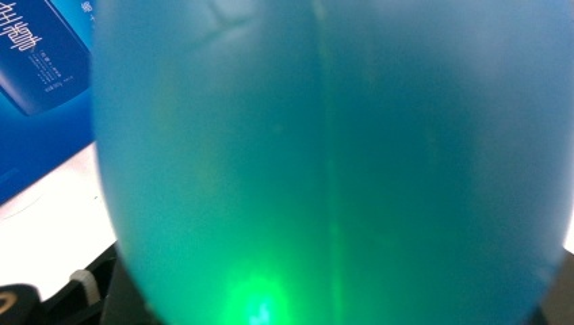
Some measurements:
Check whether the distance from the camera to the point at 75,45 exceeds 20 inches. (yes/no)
no
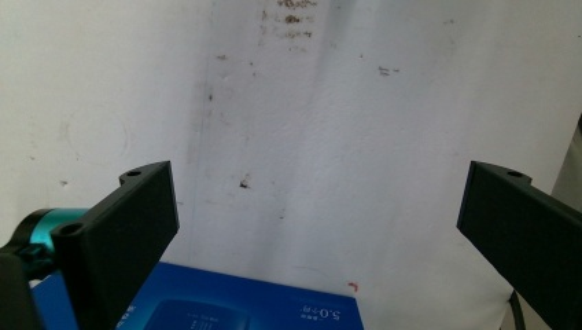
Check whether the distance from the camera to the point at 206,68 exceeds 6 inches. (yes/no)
yes
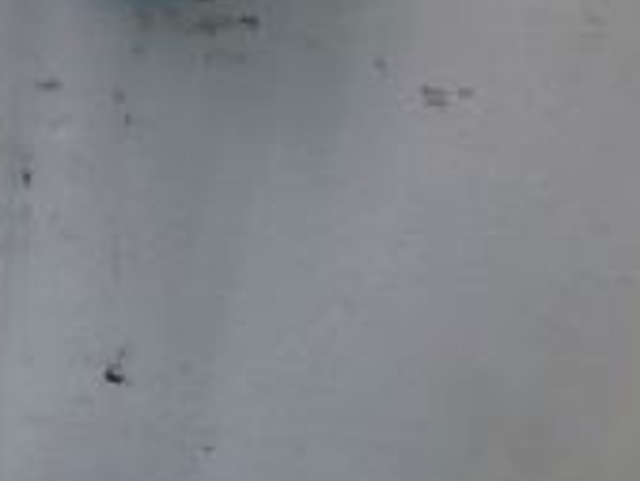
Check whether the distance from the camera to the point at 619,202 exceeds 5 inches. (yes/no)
yes
